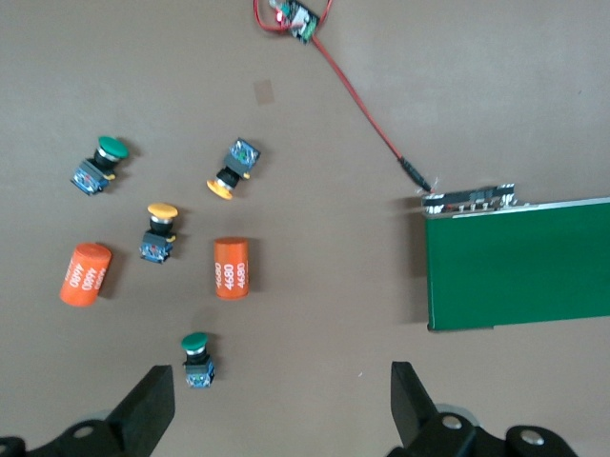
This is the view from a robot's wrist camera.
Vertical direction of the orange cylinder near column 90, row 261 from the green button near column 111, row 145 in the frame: down
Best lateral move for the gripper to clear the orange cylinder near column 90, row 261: right.
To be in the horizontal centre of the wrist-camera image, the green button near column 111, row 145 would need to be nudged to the right.
